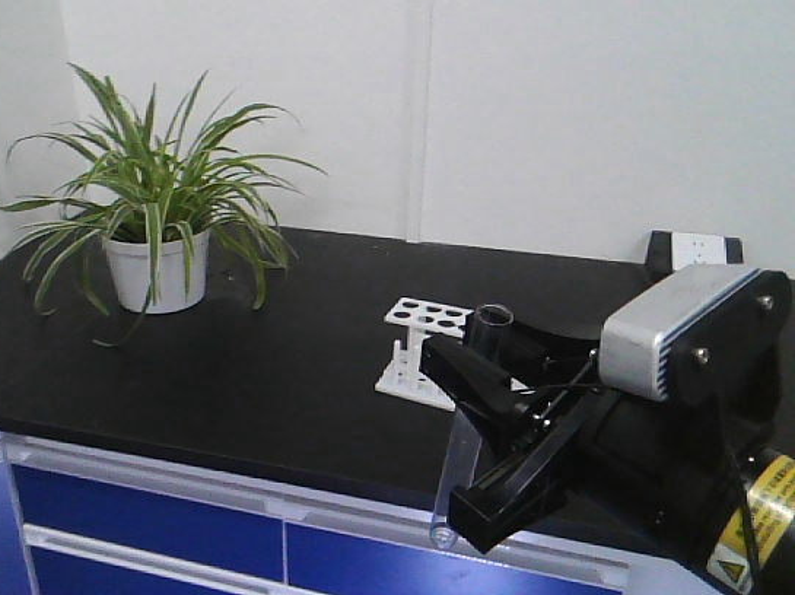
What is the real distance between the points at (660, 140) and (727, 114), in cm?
10.6
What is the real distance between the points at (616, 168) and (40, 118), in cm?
113.2
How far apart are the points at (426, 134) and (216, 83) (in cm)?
41.6
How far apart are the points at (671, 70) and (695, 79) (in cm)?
4.1
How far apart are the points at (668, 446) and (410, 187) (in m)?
1.119
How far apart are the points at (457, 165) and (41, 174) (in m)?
0.855
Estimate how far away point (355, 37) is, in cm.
127.4
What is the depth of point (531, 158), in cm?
128.3
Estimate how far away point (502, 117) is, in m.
1.275
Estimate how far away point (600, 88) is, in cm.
122.1
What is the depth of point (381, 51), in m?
1.272
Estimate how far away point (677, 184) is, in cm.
125.0
